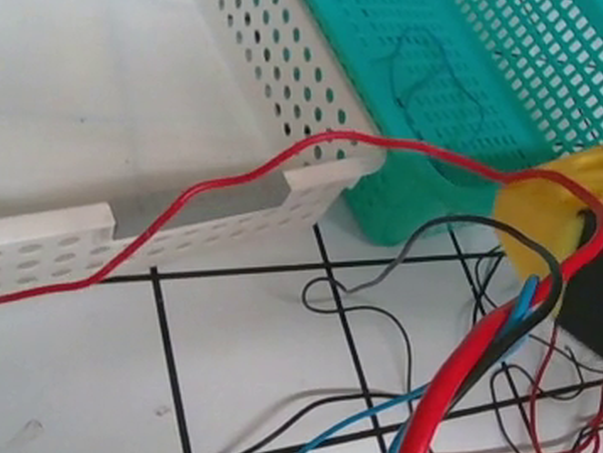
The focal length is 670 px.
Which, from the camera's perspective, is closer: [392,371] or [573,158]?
[573,158]

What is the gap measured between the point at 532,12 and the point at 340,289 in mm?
292

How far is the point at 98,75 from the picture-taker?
1.325ft

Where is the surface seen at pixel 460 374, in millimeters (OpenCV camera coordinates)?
(19, 18, 77)

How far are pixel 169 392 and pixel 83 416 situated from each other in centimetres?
3.9

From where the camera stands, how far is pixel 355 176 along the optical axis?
0.324 metres

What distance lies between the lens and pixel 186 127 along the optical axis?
0.407m

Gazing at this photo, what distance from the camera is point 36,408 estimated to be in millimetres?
298

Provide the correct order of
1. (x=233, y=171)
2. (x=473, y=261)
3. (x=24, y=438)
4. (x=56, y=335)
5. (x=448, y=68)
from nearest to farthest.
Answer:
(x=24, y=438) → (x=56, y=335) → (x=233, y=171) → (x=473, y=261) → (x=448, y=68)

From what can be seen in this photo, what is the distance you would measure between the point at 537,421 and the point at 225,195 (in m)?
0.236

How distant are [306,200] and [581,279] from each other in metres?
0.198

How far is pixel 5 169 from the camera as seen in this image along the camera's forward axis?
1.150 ft

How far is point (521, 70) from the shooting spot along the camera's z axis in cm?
52.9

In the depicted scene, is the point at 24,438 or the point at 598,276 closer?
the point at 598,276

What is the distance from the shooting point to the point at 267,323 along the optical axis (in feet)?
1.175

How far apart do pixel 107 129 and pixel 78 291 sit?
10.1cm

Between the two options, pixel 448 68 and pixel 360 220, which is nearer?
pixel 360 220

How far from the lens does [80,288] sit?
13.11 inches

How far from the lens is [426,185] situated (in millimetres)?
308

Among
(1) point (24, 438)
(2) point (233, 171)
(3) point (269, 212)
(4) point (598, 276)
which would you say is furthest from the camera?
(2) point (233, 171)

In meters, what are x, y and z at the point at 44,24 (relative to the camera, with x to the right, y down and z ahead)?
(-0.149, -0.118, 0.410)

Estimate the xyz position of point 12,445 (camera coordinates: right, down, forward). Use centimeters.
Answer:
(-11.9, 9.1, 28.7)

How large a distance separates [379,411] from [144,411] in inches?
4.73
